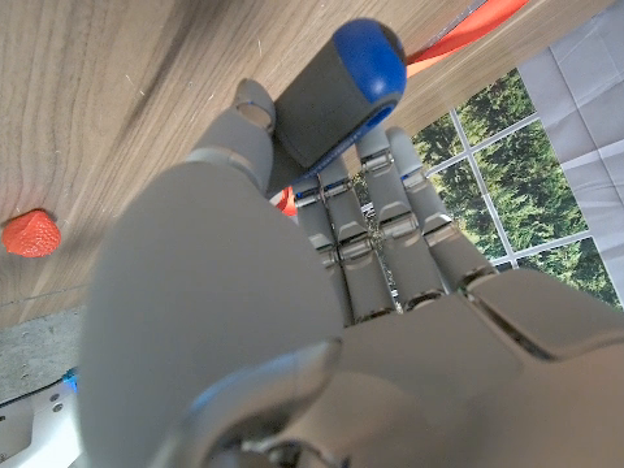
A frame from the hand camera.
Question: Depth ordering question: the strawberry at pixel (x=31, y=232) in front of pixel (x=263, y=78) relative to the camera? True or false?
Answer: false

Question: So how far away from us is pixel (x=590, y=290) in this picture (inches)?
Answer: 17.1 inches

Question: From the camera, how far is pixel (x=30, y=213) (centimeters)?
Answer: 32.8 centimeters

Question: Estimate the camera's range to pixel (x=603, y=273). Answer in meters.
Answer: 0.422 meters

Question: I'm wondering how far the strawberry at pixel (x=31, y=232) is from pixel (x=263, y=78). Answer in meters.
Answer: 0.284 meters

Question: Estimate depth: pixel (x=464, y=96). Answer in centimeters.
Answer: 50.6 centimeters

